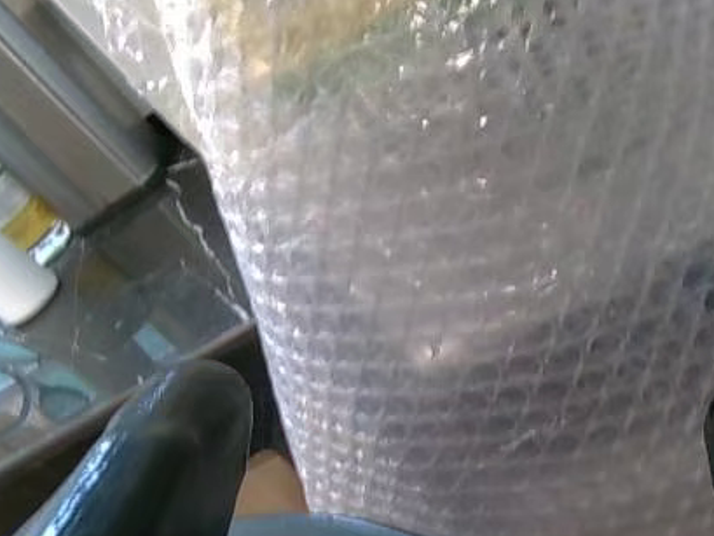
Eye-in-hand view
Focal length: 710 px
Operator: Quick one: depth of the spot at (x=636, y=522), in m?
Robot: Depth: 0.167 m.
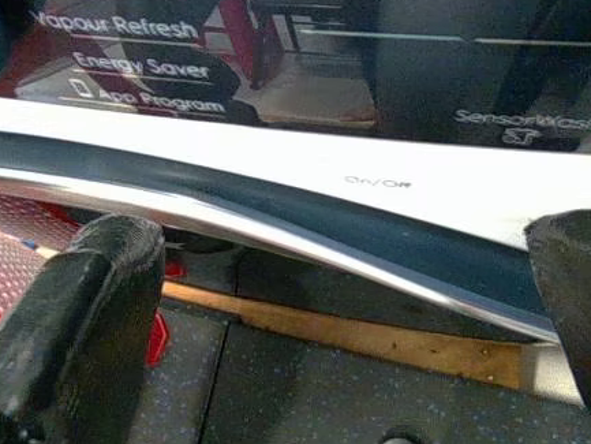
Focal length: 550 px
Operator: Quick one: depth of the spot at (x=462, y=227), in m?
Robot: Depth: 0.168 m.
